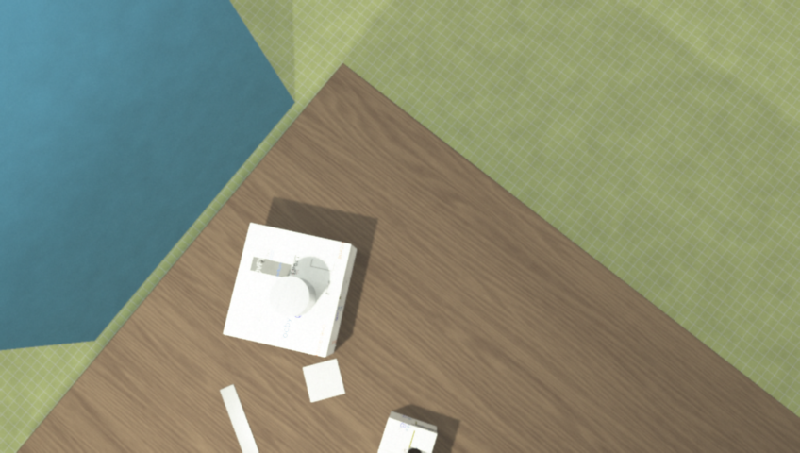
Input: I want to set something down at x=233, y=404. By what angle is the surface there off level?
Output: approx. 1 deg
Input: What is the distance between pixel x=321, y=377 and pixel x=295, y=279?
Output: approx. 19.1 centimeters
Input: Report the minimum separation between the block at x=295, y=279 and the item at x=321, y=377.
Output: approx. 0.9 centimeters
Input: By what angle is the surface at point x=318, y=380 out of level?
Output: approx. 0 deg
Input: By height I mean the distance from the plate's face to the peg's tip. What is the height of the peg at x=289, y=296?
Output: approx. 5.4 centimeters
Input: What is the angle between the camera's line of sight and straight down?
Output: approx. 7 deg
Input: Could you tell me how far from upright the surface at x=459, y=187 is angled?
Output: approx. 90 deg
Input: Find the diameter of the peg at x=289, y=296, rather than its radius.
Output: approx. 5.2 centimeters
